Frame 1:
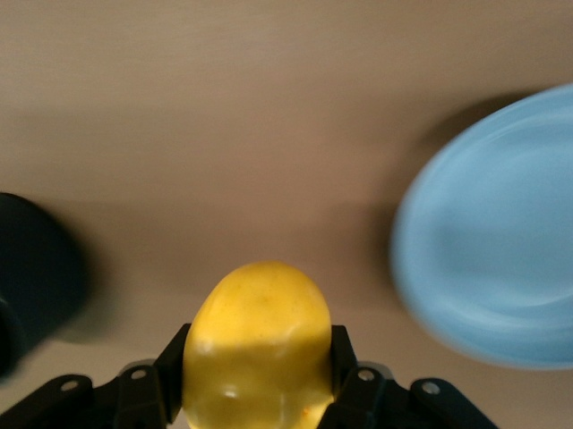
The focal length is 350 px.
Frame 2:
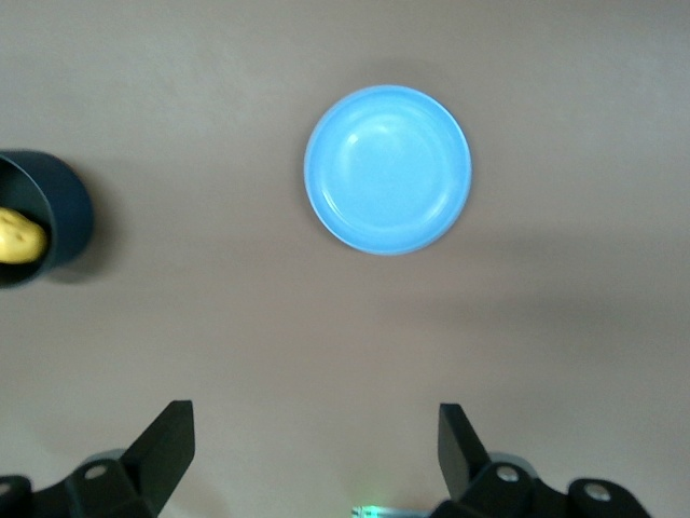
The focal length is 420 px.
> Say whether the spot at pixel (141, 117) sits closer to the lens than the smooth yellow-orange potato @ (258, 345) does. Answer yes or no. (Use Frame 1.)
No
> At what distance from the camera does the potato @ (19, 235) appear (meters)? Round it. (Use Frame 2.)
About 0.51 m
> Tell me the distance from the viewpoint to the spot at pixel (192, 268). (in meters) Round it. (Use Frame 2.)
About 0.57 m
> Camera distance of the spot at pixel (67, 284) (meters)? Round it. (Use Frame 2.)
About 0.59 m
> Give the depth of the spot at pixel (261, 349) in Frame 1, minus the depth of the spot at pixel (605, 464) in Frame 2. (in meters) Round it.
-0.49 m
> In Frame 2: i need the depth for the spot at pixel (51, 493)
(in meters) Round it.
About 0.11 m
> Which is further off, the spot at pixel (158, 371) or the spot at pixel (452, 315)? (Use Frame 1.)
The spot at pixel (452, 315)
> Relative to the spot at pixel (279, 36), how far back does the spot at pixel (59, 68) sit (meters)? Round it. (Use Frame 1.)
About 0.04 m
